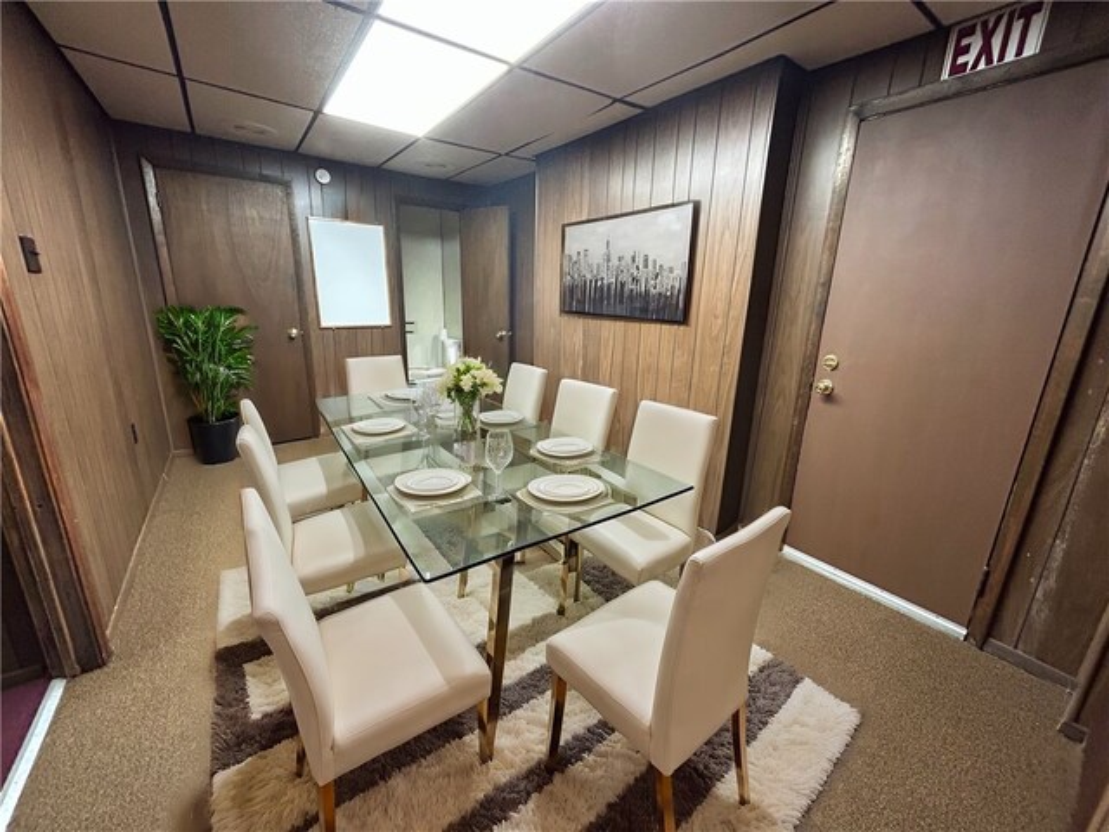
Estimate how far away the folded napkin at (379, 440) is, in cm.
203.6
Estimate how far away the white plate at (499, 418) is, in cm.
233.0
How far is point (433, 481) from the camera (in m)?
1.53
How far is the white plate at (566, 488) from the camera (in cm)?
152.1
